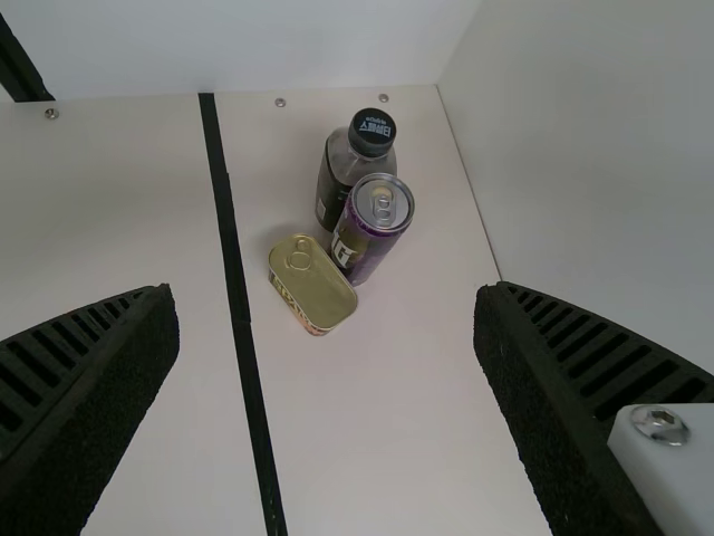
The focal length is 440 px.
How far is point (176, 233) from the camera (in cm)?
47.1
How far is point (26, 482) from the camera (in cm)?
6.1
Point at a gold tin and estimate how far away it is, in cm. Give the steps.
Position in the image: (306, 278)
Edge pixels: (279, 242), (339, 321)
Span in pixels = √((339 − 279)² + (321 − 242)²) = 99 px
Physical span ≈ 10.0 cm
Distance = focal length × physical span ÷ span in pixels = 440 × 10.0 ÷ 99 = 44.4 cm
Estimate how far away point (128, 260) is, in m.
0.451
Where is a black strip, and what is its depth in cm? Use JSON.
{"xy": [263, 458], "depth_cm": 41.6}
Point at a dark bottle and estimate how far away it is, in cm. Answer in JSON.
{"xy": [358, 150], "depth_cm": 37.7}
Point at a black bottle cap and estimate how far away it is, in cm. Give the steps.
Position in the image: (373, 128)
Edge pixels: (362, 154), (381, 111)
Span in pixels = √((381 − 362)² + (154 − 111)²) = 47 px
Physical span ≈ 4.1 cm
Distance = focal length × physical span ÷ span in pixels = 440 × 4.1 ÷ 47 = 38.4 cm
